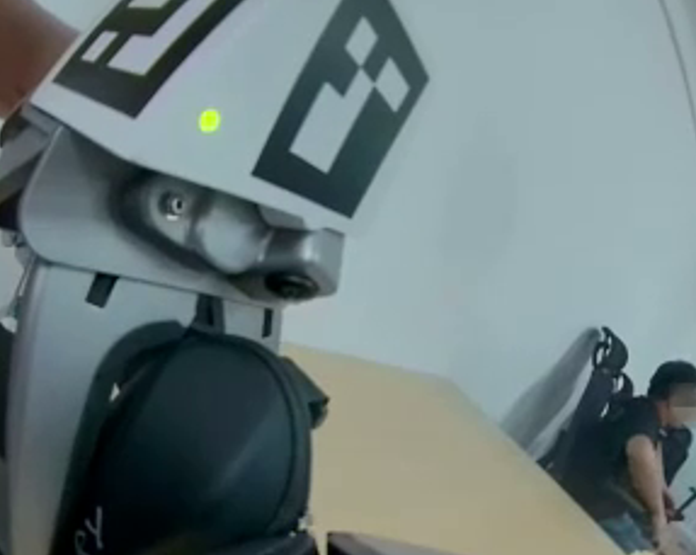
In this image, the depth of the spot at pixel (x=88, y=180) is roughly 8.8 centimetres.
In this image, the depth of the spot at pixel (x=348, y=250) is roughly 70.0 centimetres.
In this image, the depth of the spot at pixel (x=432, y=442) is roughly 59.2 centimetres.
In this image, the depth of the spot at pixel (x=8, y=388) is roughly 8.0 centimetres.
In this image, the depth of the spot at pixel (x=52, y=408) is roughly 8.5 centimetres.
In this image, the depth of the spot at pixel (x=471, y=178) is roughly 77.6 centimetres.
